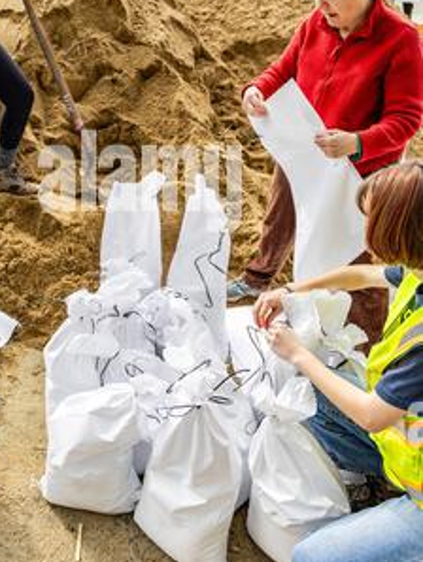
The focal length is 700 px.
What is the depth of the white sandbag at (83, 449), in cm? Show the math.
Edges: (111, 384), (110, 515)
Real size: about 33.7 cm
Size in pixels = sqrt((111 - 110)^2 + (515 - 384)^2) = 131 px
Depth = focal length * real size / size in pixels = 700 * 33.7 / 131 = 180.1 cm
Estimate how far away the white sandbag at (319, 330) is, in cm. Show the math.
Edges: (286, 294), (364, 369)
Real size: about 28.2 cm
Size in pixels = sqrt((364 - 286)^2 + (369 - 294)^2) = 108 px
Depth = focal length * real size / size in pixels = 700 * 28.2 / 108 = 182.8 cm
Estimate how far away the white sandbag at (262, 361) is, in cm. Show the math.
Edges: (226, 311), (280, 390)
Real size: about 31.7 cm
Size in pixels = sqrt((280 - 226)^2 + (390 - 311)^2) = 96 px
Depth = focal length * real size / size in pixels = 700 * 31.7 / 96 = 231.1 cm
